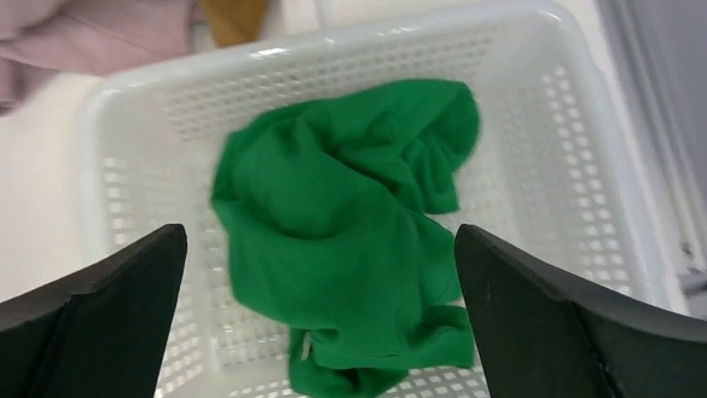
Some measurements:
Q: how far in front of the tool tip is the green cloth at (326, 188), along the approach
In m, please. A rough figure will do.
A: 0.11 meters.
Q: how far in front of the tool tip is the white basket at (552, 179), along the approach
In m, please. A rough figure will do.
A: 0.15 meters.
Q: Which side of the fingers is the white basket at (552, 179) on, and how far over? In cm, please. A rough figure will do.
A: Approximately 18 centimeters right.
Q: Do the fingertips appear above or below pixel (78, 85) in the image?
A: In the image, the fingertips are below pixel (78, 85).
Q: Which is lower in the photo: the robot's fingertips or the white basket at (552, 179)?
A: In the photo, the robot's fingertips appear lower than the white basket at (552, 179).
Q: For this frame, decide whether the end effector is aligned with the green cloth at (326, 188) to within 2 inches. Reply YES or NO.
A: NO.
